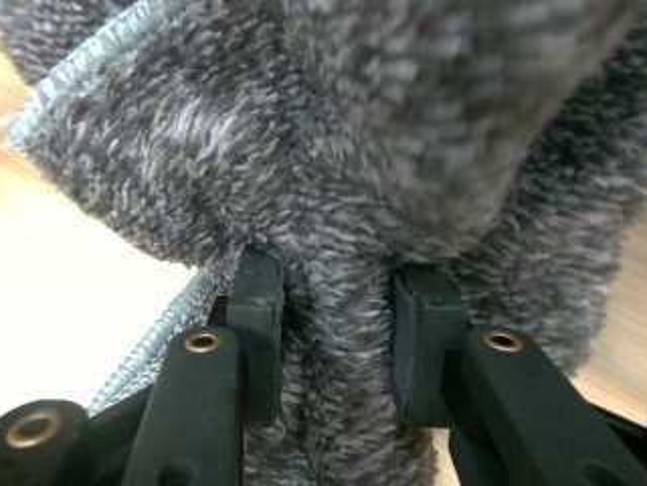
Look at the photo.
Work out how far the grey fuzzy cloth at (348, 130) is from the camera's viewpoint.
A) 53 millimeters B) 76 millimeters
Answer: B
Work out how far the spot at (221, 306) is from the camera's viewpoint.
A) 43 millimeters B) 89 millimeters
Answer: B
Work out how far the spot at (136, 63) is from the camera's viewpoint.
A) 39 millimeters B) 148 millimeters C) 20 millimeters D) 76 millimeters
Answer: D
